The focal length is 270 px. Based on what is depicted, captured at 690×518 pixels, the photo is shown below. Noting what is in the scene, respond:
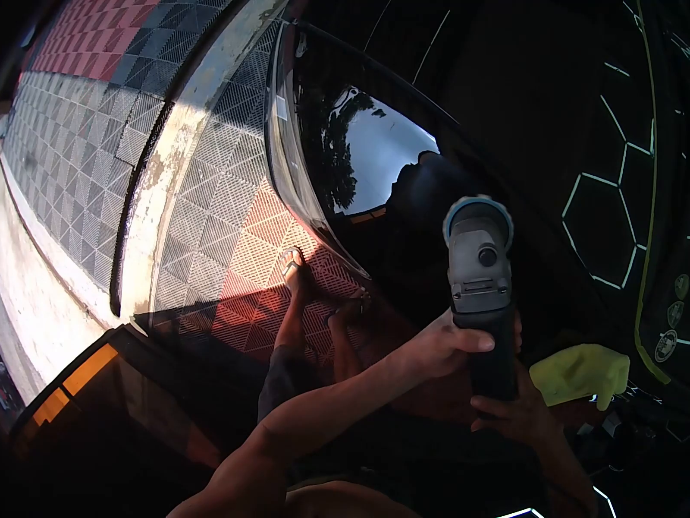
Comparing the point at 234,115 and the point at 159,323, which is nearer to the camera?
the point at 234,115

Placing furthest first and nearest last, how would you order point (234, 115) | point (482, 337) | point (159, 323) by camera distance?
point (159, 323) > point (234, 115) > point (482, 337)

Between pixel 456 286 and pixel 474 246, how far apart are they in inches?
1.62

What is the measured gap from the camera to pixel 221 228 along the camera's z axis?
1.121 m

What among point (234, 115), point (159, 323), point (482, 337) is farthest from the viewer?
point (159, 323)

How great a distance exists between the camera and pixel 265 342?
1241 mm

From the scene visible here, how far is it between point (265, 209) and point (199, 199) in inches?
14.39

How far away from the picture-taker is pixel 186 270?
118.6 cm

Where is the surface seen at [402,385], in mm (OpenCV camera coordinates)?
(68, 156, 293)

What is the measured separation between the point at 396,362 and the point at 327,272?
33.89 inches

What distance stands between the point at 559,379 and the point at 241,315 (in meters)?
1.266

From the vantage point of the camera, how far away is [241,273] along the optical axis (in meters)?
1.168

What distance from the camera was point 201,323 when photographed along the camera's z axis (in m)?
1.248

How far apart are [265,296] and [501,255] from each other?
3.667 ft

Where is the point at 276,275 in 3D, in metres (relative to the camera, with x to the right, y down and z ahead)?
(-0.305, 0.073, 1.160)

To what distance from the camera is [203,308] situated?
1228mm

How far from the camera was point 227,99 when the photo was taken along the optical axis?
39.01 inches

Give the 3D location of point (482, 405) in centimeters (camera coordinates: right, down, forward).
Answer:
(15.7, 17.5, 24.7)

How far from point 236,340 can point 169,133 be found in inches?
44.81

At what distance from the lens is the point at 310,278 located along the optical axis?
1.135 metres

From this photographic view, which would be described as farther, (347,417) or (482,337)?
(347,417)

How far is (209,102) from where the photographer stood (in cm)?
101.8
